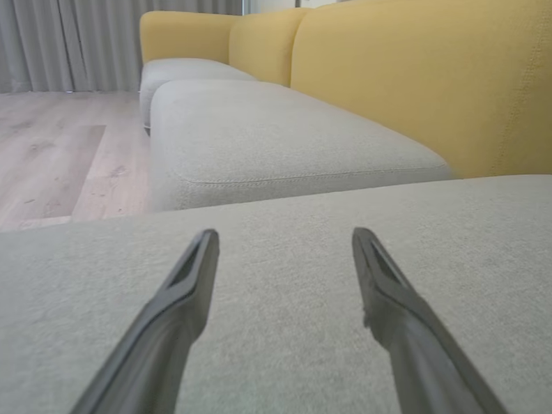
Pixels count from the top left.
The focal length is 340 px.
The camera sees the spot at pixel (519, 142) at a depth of 63.1 centimeters.
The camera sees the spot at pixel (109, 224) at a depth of 29.8 centimeters.
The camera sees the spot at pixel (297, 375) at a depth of 16.2 centimeters.
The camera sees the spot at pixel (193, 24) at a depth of 243.6 centimeters.
